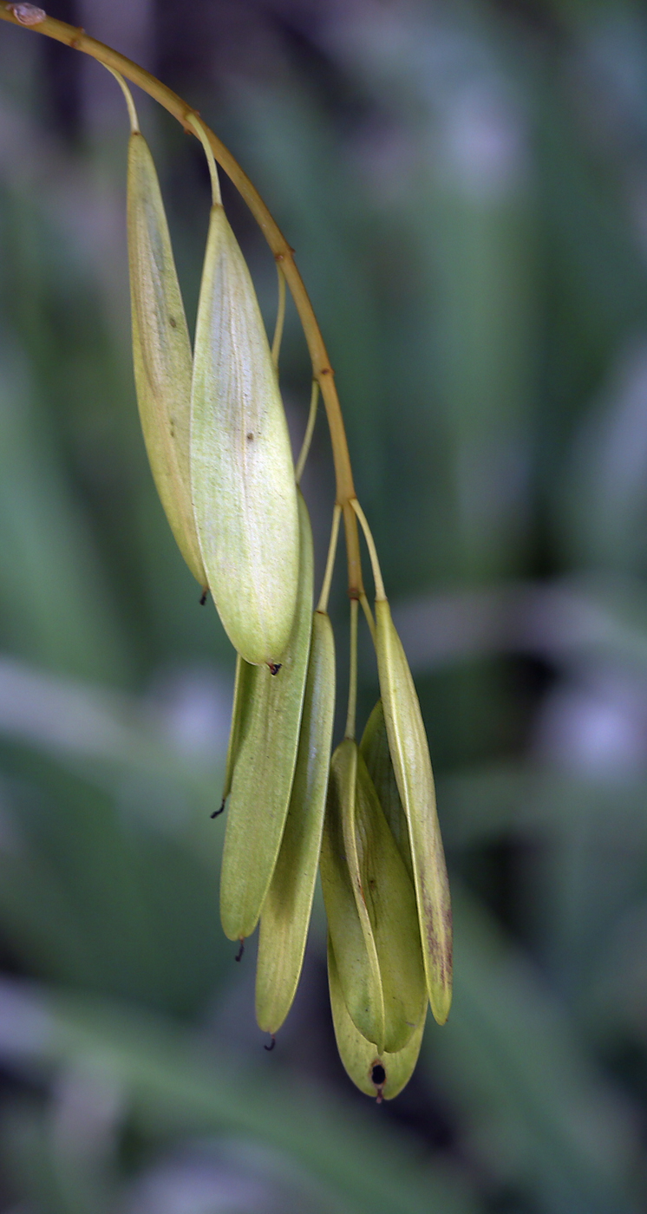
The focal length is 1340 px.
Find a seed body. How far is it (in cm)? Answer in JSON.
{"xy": [242, 460], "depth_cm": 9.9}
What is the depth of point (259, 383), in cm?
10.2
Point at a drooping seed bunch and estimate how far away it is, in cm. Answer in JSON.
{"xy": [289, 663], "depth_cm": 10.5}
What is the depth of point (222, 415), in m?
0.10
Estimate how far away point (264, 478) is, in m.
0.10
